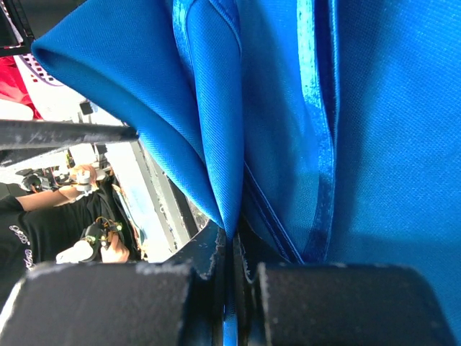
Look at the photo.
Prompt: Does the hand's line of travel pass the cloth at column 229, row 88 at a distance of 3 cm or less?
Response: no

